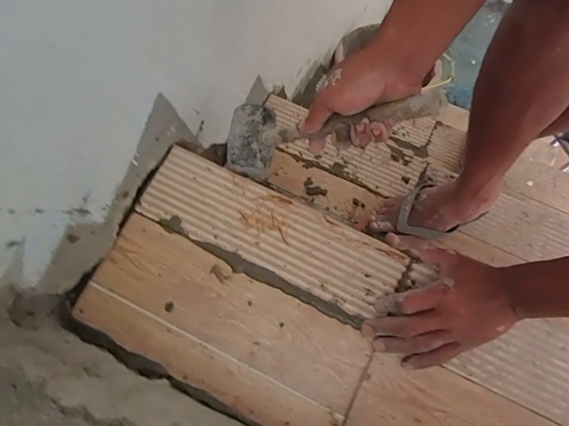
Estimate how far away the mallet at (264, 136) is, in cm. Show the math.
Edge pixels: (229, 128), (438, 114)
Actual size ≈ 23.4 cm
Size in pixels = √((438 - 229)² + (128 - 114)²) = 209 px
Focal length ≈ 400 px
Depth = focal length × actual size / size in pixels = 400 × 23.4 / 209 = 44.8 cm
